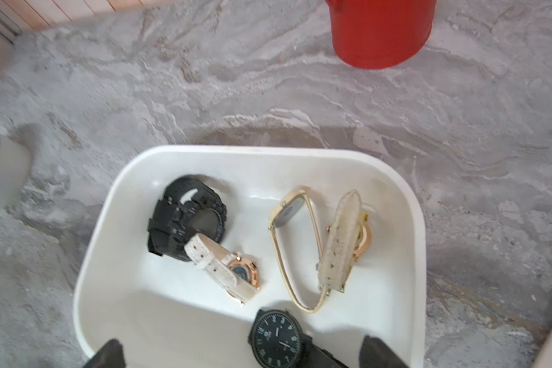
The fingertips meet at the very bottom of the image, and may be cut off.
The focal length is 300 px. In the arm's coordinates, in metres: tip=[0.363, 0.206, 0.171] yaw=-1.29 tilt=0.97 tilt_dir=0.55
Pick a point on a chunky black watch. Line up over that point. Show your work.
Chunky black watch: at (285, 350)
Spot straight below the gripper: (318, 351)
Error right in the picture ≈ -0.026 m
Error up in the picture ≈ 0.001 m
Picture right, in the arm's axes = (cos(yaw), sin(yaw)) = (cos(-1.29), sin(-1.29)) = (0.277, -0.961)
Picture up, in the arm's axes = (-sin(yaw), cos(yaw)) = (0.961, 0.277)
Move = error right * picture right + error up * picture up = -0.026 * (0.277, -0.961) + 0.001 * (0.961, 0.277) = (-0.006, 0.025) m
Goal = tip + move = (0.363, 0.206) + (-0.006, 0.025) = (0.357, 0.231) m
Distance to move = sqrt((-0.006)^2 + 0.025^2) = 0.026 m
Already lined up (within 0.02 m)? 0.026 >= 0.02, so no
